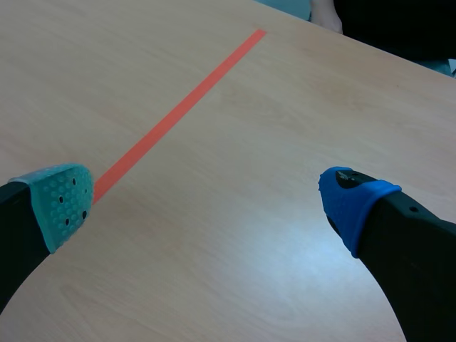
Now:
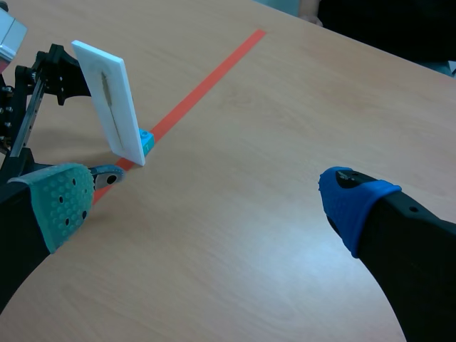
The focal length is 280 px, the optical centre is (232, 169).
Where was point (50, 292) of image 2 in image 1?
[50, 292]
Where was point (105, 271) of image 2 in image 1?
[104, 270]
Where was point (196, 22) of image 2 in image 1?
[195, 22]
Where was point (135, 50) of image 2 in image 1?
[134, 51]
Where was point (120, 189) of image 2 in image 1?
[120, 189]
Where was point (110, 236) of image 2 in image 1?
[109, 235]
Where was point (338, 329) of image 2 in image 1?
[338, 329]
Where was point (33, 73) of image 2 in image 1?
moved
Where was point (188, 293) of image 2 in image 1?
[187, 292]
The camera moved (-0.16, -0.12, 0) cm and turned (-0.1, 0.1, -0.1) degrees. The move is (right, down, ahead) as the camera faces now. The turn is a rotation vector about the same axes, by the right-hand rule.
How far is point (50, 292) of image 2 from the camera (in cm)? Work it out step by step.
Match in image 1: (50, 292)
Lens distortion: small
With the camera's turn undone = (50, 292) rotated by (0.1, -0.1, 0.1) degrees = (49, 291)
Disparity in x = 49 - 50 = -1 px, too small to triangulate
Depth by eye ≈ 26.2 cm
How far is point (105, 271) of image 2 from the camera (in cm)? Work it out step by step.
Match in image 1: (104, 270)
Lens distortion: small
With the camera's turn undone = (104, 270) rotated by (0.1, -0.1, 0.1) degrees = (103, 269)
Disparity in x = 103 - 105 = -2 px, too small to triangulate
Depth by eye ≈ 27.8 cm
